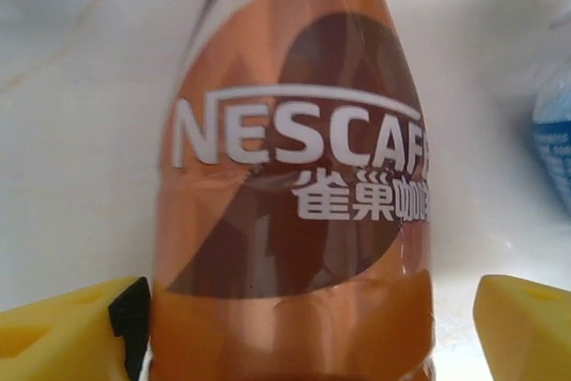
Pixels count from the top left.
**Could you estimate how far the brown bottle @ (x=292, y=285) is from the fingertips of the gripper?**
1.5 in

